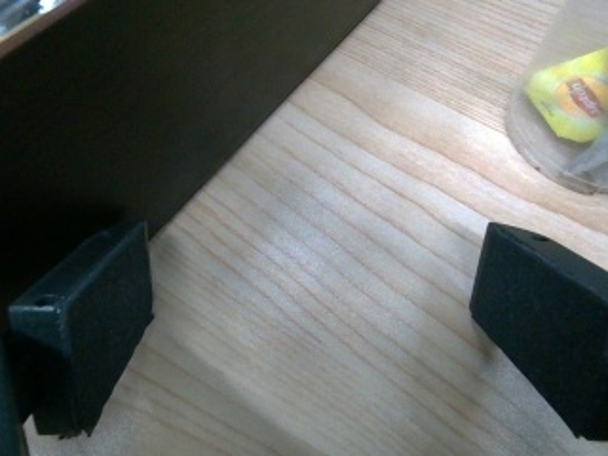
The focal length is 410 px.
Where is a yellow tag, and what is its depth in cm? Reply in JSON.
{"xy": [569, 90], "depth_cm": 10.2}
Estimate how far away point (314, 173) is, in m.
0.12
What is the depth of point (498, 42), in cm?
14.5
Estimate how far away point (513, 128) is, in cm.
12.5
